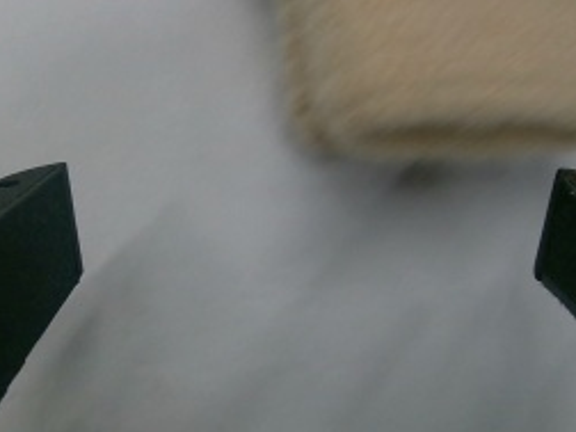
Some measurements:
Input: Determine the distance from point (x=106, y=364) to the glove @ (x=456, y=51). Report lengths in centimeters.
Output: 10.5 centimetres.
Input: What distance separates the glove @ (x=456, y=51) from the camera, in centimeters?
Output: 11.1 centimetres.
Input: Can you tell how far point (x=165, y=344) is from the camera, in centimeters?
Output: 11.3 centimetres.
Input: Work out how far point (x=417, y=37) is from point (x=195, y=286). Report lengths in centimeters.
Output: 7.7 centimetres.
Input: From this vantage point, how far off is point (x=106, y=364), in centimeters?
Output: 11.0 centimetres.
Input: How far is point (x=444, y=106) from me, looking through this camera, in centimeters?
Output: 10.9 centimetres.
